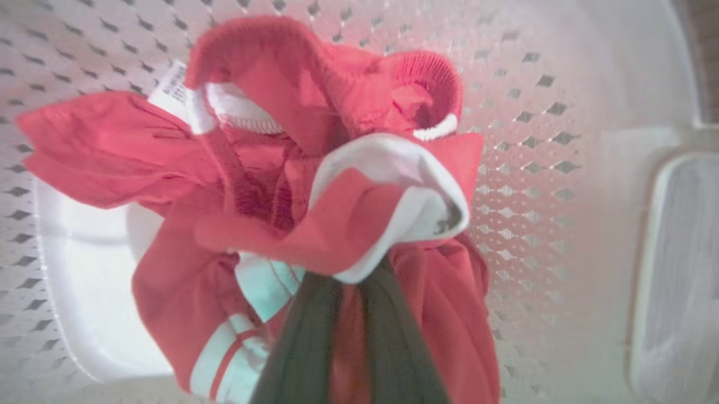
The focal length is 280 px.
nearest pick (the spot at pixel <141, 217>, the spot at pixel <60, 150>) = The spot at pixel <60, 150>.
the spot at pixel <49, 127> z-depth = 13 cm.
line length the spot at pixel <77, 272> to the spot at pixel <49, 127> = 9 cm.
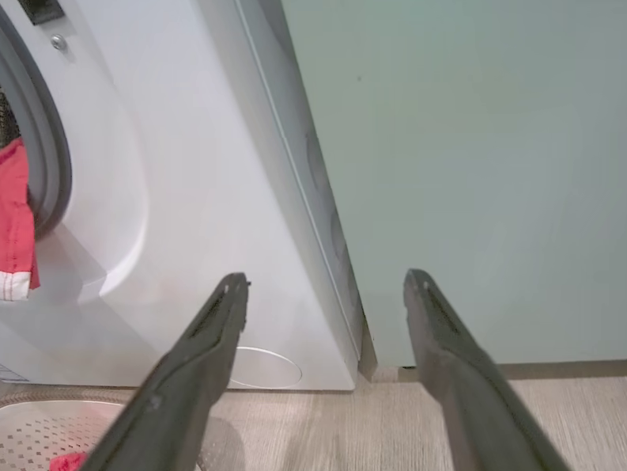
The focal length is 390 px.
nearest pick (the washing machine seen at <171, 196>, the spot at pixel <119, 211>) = The washing machine seen at <171, 196>.
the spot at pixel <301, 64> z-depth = 20 cm.
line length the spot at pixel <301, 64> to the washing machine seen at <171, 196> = 14 cm.
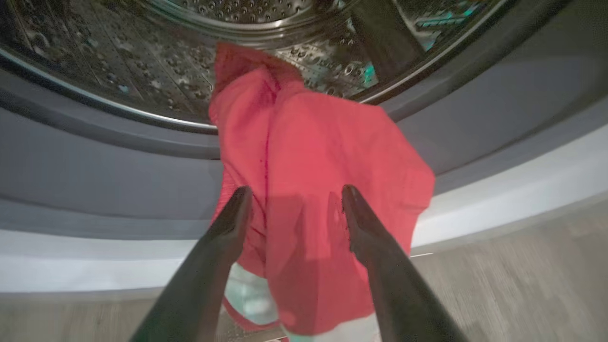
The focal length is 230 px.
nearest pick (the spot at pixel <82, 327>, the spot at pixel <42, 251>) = The spot at pixel <42, 251>.
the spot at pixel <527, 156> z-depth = 12 cm.
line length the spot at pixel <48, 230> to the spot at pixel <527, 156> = 25 cm.
